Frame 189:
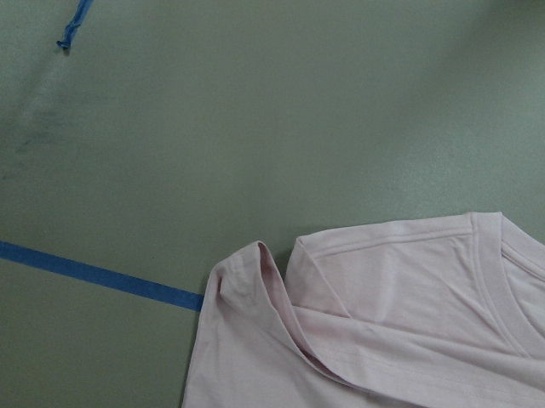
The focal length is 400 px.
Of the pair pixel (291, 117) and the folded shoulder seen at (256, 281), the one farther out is pixel (291, 117).
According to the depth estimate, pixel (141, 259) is 0.251 meters from the camera.
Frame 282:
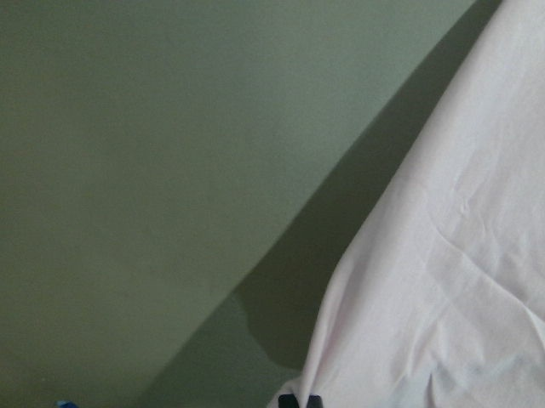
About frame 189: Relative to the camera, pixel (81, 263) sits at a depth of 0.247 meters.
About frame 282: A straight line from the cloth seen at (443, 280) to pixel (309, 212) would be 0.079 meters long.
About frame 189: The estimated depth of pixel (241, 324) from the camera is 0.242 meters.
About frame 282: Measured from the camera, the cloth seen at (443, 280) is 0.208 meters away.
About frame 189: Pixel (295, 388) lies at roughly 0.234 meters from the camera.
